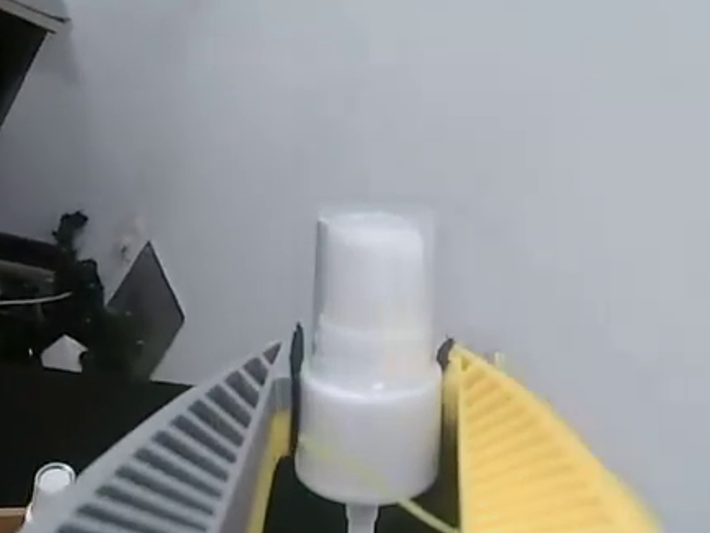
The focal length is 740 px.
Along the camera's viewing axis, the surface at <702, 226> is 50cm out.
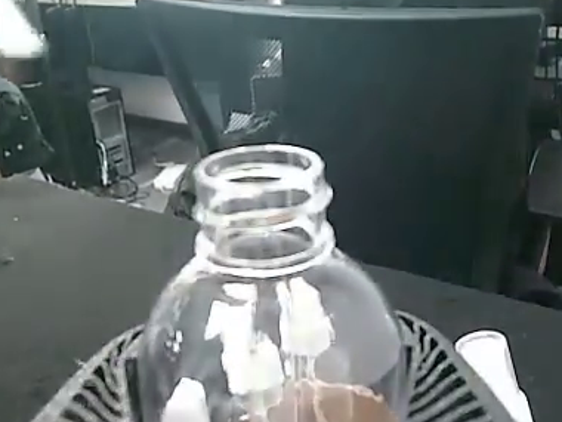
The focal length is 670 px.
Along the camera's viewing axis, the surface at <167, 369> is 11cm out.
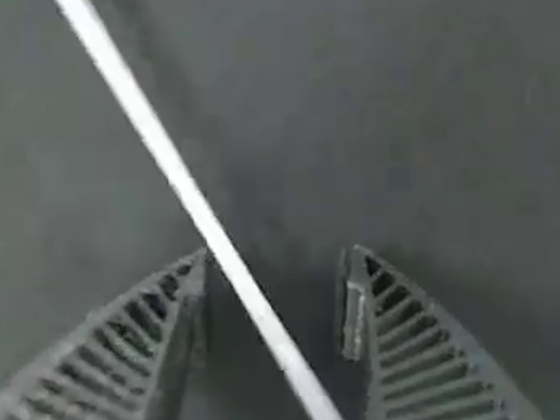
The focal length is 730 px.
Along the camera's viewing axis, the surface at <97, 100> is 14cm out.
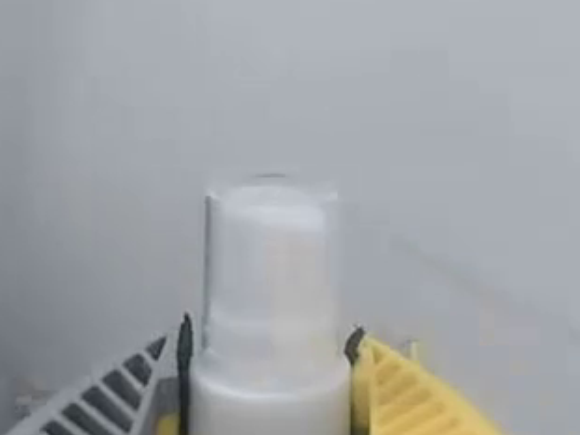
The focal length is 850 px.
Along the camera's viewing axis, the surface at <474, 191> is 53cm out.
